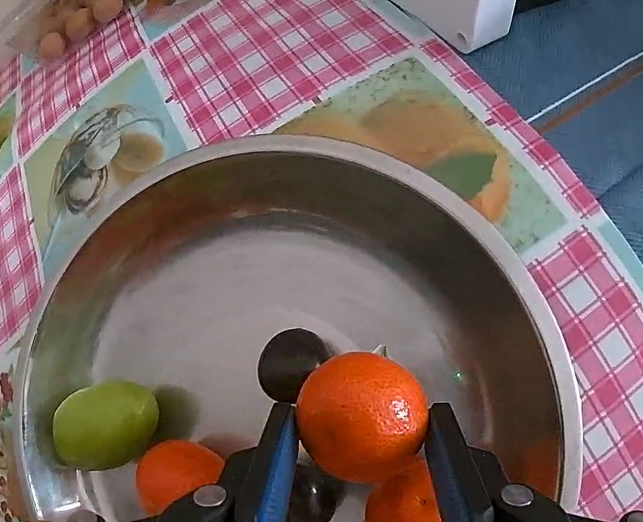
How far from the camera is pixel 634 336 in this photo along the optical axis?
135 millimetres

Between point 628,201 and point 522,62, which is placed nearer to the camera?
point 628,201

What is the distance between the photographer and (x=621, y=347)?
0.135 metres

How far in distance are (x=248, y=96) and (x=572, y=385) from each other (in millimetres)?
199

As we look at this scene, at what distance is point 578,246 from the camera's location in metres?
0.152

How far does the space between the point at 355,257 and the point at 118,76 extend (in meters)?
0.210

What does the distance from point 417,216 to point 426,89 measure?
0.083 metres

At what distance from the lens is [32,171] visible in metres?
0.244

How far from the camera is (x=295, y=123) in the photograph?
20.0 cm

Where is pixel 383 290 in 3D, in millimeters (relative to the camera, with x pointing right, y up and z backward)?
(24, -11, -162)

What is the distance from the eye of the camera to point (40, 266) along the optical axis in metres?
0.217

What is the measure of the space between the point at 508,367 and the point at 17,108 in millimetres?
402

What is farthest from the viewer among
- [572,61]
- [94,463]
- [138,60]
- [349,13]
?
[138,60]

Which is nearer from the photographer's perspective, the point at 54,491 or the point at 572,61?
the point at 54,491

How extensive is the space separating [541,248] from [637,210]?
2.09 inches

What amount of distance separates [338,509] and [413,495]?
0.136ft

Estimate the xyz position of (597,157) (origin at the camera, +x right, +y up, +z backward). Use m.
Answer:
(0.123, 0.051, -0.162)

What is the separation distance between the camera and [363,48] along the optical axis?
8.18 inches

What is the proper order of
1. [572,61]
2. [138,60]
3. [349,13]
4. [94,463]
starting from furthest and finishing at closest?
[138,60] > [349,13] > [572,61] > [94,463]

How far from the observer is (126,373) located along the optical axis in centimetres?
18.0

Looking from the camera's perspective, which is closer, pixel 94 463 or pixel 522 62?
pixel 94 463

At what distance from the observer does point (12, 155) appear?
0.257m

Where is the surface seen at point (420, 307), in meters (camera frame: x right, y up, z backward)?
(0.037, -0.017, -0.156)
